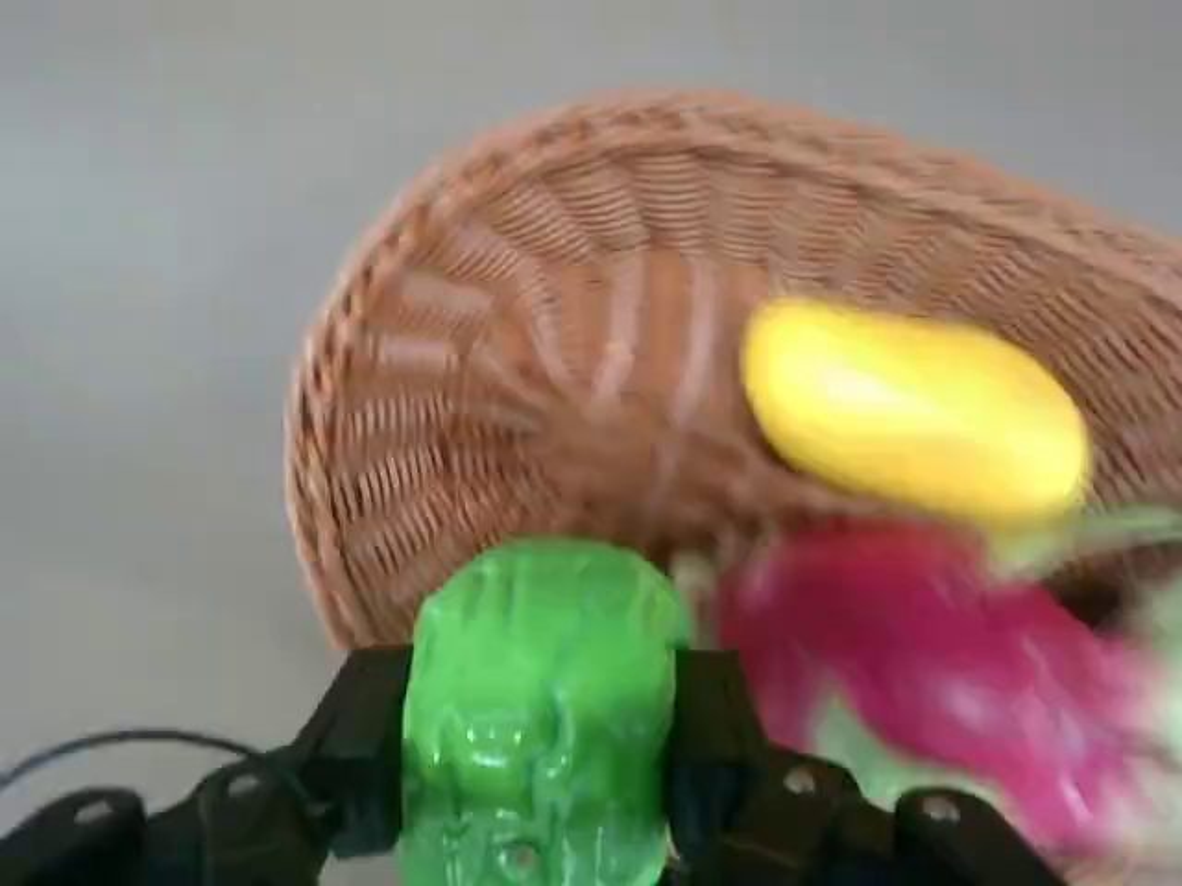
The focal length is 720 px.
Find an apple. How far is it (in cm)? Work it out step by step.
Location: (538, 646)
Endpoints: (403, 709), (673, 720)
Span in the image = sqrt((673 - 403)**2 + (720 - 709)**2) = 270 px
Physical span ~ 4.4 cm
Distance = focal length * physical span / span in the image = 720 * 4.4 / 270 = 11.7 cm
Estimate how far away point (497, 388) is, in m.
0.29
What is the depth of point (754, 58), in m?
0.27
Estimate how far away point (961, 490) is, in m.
0.23
